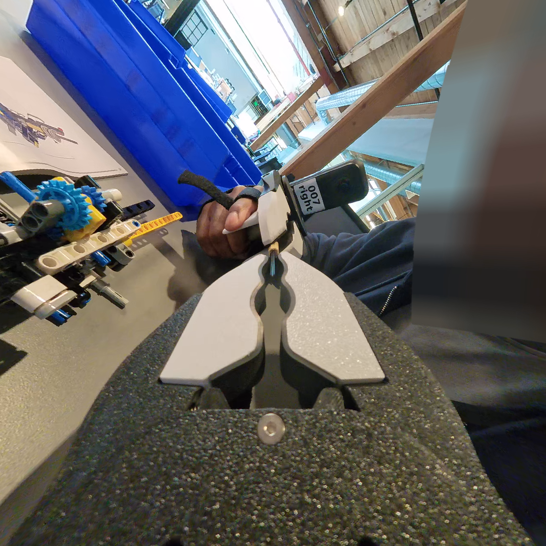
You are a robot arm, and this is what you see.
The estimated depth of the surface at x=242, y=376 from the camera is 0.070 m.
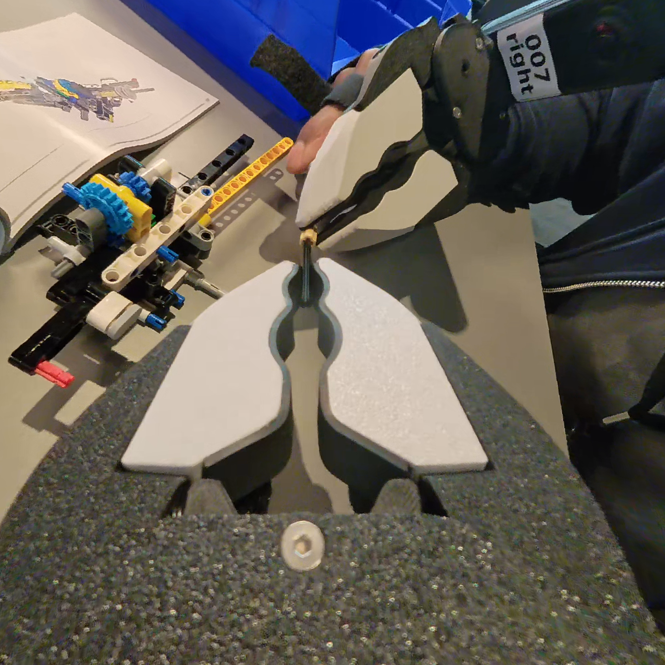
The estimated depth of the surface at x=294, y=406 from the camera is 0.191 m.
